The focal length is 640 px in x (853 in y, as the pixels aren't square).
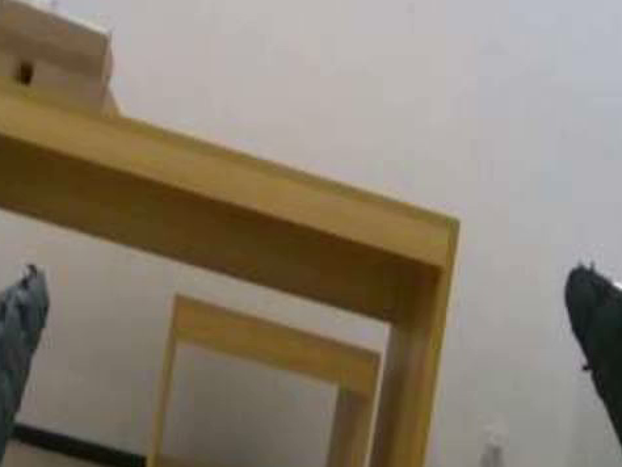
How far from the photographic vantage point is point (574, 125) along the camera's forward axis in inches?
96.22

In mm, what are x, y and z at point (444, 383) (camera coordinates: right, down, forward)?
(468, 405, 2278)

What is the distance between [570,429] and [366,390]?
1.034 meters

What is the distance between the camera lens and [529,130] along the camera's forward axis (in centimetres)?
240.8

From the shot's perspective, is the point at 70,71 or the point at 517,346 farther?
the point at 517,346

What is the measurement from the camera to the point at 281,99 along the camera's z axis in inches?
88.19

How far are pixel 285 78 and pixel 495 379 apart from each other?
110.3 centimetres

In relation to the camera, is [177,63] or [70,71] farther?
[177,63]

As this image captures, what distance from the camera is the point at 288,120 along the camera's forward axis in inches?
88.18

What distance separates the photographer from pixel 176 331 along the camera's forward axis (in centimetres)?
165.5

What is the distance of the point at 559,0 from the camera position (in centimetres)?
246.3

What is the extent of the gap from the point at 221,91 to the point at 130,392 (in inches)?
32.89

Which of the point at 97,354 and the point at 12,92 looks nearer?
the point at 12,92

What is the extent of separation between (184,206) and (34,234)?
0.613 meters

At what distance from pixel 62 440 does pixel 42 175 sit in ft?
2.221

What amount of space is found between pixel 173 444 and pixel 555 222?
1502mm

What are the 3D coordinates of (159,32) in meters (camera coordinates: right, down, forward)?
(-0.525, -0.515, 2.176)

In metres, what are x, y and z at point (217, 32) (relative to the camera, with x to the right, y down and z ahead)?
(-0.331, -0.519, 2.214)

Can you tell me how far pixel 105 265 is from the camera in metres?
2.101

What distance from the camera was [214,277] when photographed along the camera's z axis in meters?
2.172

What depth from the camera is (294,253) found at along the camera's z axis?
6.198 ft

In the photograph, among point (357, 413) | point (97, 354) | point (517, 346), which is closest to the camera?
point (357, 413)

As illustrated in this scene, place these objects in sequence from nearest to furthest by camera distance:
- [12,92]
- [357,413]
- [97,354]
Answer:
1. [12,92]
2. [357,413]
3. [97,354]
